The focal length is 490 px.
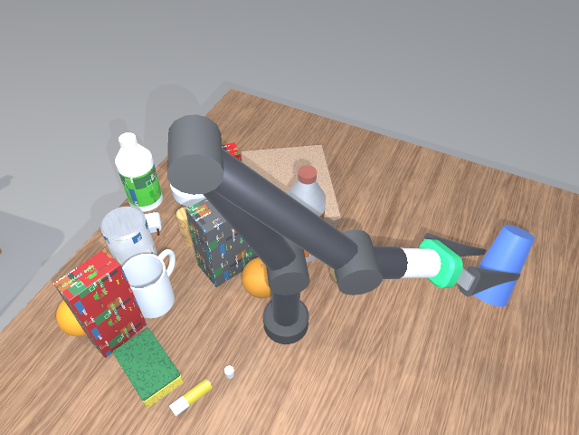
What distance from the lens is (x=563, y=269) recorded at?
2.949 feet

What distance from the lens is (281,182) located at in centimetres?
99.7

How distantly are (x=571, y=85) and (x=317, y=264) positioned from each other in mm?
2247

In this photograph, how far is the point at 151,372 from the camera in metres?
0.731

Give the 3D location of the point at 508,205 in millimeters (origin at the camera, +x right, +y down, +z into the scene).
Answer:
(445, -25, 1000)

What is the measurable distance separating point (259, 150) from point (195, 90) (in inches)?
60.12

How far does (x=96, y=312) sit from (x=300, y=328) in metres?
0.306

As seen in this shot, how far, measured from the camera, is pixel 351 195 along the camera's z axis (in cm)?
101.4

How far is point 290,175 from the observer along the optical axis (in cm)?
101.1

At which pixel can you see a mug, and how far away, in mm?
(147, 275), 845 mm

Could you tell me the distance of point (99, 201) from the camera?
1.960m

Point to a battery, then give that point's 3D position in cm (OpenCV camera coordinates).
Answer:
(190, 397), at (-14.5, 26.4, 72.4)

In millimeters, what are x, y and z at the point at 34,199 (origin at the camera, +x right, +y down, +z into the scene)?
(-1015, -70, 1963)

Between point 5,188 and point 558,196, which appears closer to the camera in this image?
point 558,196

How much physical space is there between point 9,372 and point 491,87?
95.57 inches

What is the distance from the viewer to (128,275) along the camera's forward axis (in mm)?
803

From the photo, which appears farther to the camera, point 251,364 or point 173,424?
point 251,364

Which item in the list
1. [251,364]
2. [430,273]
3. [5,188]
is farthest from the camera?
[5,188]

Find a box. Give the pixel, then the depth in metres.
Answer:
(102, 302), 0.700 metres

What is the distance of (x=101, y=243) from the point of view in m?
0.928

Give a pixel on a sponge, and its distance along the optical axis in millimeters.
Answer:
[147, 367], 736 millimeters
